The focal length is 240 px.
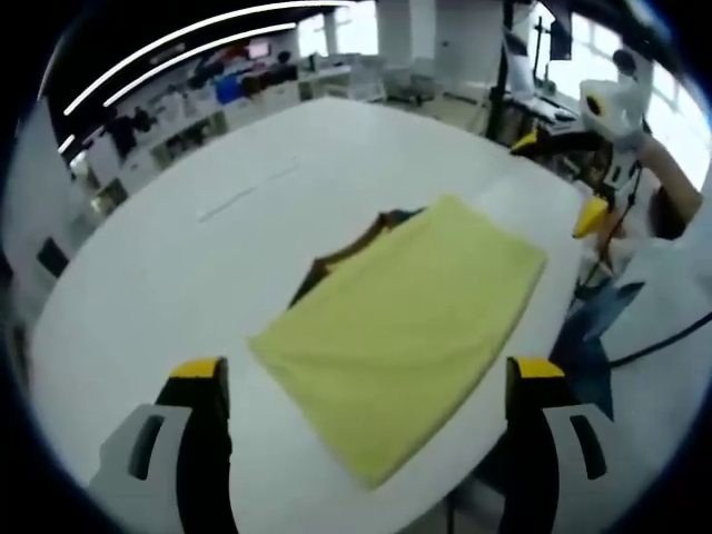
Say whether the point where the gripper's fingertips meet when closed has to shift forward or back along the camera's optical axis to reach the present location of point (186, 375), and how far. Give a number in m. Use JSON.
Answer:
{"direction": "back", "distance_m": 0.053}

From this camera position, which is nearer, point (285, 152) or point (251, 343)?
point (251, 343)

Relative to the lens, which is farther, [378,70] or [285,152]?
[378,70]

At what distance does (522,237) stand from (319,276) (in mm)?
308

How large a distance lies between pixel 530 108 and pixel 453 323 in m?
0.646

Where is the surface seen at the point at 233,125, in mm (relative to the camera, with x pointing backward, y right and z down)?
(-1664, -1214, -1254)

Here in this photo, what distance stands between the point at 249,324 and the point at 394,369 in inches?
6.79

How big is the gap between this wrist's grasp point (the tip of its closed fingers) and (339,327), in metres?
0.121

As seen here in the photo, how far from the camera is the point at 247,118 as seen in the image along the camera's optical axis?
1717 millimetres

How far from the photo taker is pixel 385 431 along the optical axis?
0.556ft

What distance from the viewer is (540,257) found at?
279mm

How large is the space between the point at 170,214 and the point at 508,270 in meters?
0.695

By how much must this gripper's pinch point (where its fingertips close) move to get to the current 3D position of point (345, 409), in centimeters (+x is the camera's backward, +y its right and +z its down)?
(-6.1, -1.5, 8.5)

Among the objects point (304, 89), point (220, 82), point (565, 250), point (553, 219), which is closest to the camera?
point (565, 250)

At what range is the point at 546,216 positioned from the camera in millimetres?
340

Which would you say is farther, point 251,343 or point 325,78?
point 325,78

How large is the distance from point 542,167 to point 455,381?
599mm

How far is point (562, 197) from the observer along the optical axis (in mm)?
381

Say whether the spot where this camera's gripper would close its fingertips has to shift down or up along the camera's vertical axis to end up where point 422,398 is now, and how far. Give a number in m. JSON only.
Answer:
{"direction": "down", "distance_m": 0.076}

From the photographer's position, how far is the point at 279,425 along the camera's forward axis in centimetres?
17.8

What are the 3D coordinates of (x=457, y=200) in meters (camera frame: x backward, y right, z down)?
(-0.368, 0.156, -0.102)

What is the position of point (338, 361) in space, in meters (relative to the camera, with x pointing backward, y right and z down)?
(-0.217, -0.026, 0.098)

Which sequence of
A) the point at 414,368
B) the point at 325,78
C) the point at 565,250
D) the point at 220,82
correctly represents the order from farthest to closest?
1. the point at 325,78
2. the point at 220,82
3. the point at 565,250
4. the point at 414,368

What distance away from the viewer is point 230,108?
61.26 inches

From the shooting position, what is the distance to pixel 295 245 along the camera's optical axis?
32.6 cm

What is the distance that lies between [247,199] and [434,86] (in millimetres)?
3330

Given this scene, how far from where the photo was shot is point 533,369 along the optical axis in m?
0.071
